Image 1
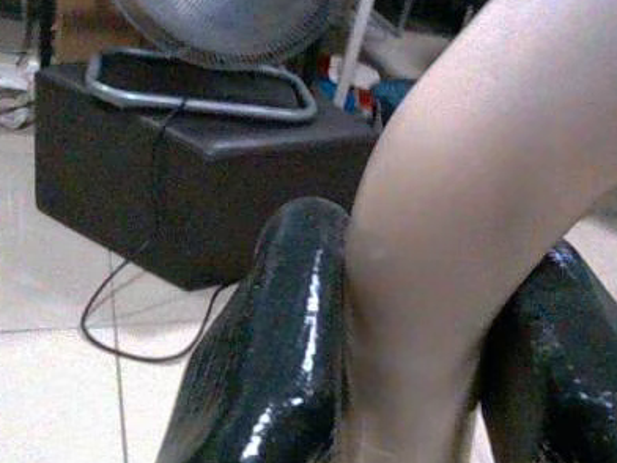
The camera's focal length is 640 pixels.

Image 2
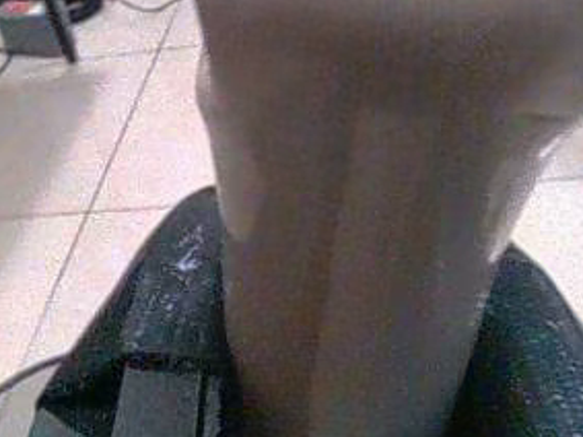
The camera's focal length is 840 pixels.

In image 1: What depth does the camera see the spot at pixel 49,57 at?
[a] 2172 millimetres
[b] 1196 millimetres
b
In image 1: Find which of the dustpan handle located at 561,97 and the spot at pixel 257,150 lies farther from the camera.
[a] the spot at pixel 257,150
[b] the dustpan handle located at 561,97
a
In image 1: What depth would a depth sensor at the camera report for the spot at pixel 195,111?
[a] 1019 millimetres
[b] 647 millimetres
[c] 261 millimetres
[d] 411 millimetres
a
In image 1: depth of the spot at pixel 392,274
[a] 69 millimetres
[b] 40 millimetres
a
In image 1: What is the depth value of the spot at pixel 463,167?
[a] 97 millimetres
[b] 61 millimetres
b
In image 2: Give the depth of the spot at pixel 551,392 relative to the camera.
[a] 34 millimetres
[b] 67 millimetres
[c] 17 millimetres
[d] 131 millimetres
b
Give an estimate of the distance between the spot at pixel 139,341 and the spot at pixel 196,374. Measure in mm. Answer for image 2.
5 millimetres.
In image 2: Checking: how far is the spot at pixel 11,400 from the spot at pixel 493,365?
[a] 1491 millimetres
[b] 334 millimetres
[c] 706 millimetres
c
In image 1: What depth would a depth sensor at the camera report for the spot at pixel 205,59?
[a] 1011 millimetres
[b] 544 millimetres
a
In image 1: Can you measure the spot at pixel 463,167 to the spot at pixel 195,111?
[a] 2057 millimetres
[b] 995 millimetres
b
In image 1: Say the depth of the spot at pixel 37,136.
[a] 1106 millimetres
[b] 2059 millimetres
a
